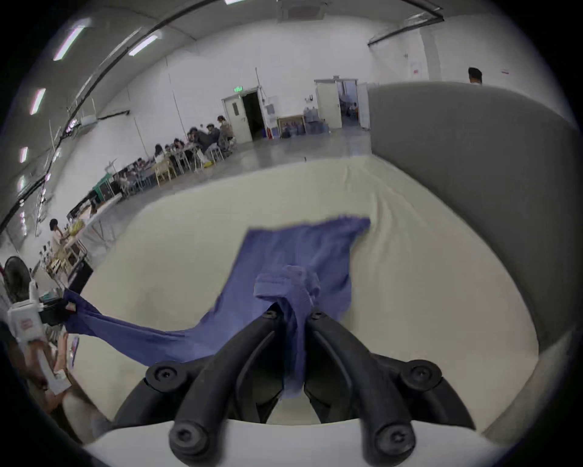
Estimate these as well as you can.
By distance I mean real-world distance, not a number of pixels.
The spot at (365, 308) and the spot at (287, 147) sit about 4.57 metres from each other.
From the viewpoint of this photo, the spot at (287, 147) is 4.19 metres away.
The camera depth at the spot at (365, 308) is 0.32 metres.
